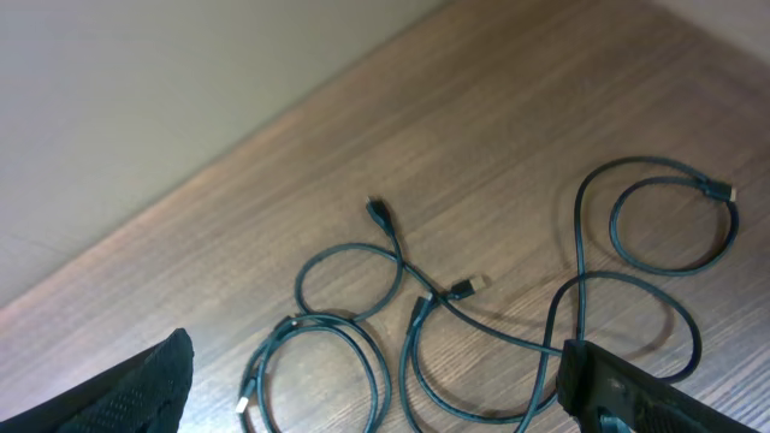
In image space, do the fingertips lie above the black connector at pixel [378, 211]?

No.

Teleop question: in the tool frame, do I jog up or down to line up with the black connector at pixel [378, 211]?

The gripper should go down.

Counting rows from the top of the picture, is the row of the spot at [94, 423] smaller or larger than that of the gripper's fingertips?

The row number is larger for the spot at [94, 423].

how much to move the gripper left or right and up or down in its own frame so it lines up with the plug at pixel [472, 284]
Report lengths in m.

It's 0.086 m right and 0.146 m down in the gripper's frame.

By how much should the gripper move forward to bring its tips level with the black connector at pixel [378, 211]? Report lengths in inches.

Close to 12.5 in.

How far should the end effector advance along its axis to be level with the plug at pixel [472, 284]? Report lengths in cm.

About 24.5 cm along the axis.

